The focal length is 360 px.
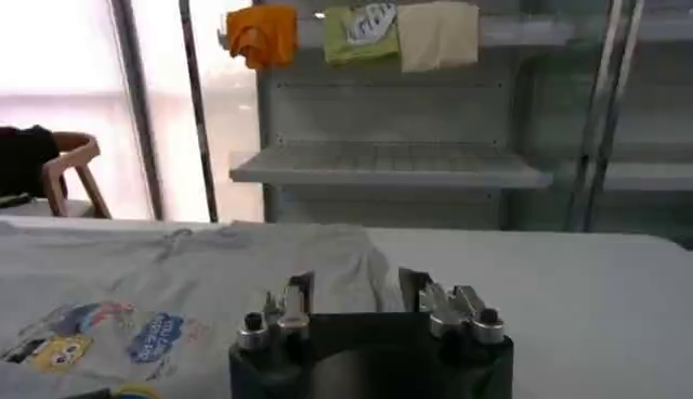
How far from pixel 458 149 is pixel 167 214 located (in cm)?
146.6

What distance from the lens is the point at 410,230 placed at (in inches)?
19.05

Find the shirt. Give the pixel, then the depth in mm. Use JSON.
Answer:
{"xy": [162, 282], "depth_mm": 363}

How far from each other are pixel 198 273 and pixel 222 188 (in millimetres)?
1121

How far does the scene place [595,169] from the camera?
0.837m

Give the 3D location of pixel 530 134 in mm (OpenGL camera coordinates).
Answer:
(591, 235, -1175)

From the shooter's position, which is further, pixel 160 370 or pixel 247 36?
pixel 247 36

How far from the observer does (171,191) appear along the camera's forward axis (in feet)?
5.884

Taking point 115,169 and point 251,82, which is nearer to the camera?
point 251,82

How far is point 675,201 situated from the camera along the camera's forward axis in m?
1.195

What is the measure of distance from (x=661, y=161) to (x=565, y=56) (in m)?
0.500

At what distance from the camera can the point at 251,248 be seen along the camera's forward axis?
17.02 inches

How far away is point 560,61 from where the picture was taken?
95.7 centimetres

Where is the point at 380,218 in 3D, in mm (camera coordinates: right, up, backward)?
(117, -47, -1410)

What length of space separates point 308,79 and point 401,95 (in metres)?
0.342

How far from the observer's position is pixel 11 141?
1.494m

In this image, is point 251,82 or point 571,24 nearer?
point 571,24

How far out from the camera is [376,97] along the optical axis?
4.237 ft
